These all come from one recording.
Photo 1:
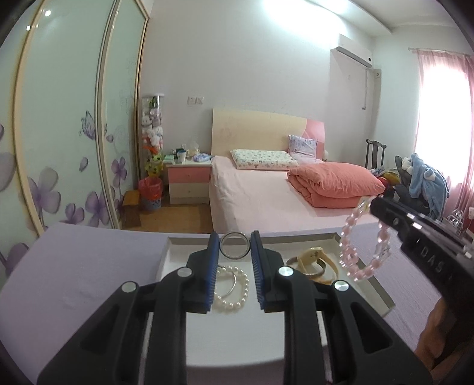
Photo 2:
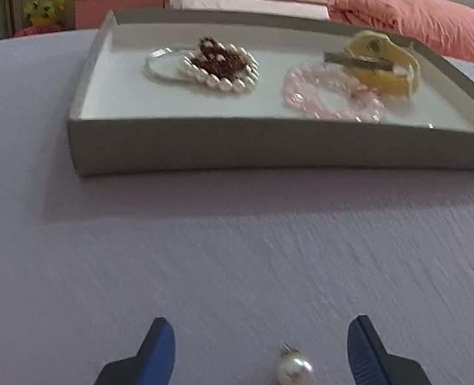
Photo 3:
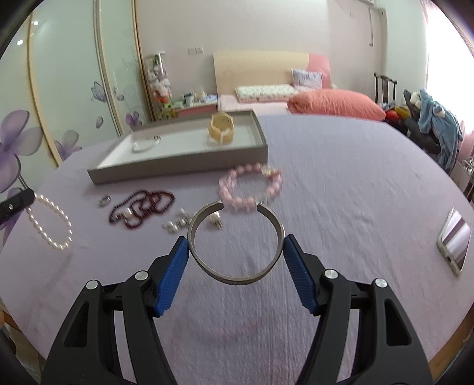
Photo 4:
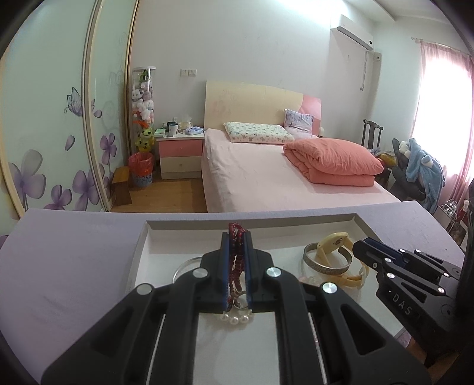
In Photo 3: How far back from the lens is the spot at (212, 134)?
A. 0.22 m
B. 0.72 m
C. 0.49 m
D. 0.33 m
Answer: D
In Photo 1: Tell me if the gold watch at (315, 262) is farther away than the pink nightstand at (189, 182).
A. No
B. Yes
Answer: A
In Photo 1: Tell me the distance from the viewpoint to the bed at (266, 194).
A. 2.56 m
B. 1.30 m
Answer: B
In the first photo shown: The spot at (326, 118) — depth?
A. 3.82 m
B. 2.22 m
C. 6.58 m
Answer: B
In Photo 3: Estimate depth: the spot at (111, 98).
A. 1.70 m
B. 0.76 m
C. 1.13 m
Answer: C
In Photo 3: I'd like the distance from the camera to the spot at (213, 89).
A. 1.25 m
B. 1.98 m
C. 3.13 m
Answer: B
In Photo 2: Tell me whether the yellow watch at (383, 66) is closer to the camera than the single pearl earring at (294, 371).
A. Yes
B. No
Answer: B
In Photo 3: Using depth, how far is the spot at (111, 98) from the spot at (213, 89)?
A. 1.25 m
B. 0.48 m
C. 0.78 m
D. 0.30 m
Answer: A
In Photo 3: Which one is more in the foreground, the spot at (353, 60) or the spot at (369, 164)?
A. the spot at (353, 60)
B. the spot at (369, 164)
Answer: B
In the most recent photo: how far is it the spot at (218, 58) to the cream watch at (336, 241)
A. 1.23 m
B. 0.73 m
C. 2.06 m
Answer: C
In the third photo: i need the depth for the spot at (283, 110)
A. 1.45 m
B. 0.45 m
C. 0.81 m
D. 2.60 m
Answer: A
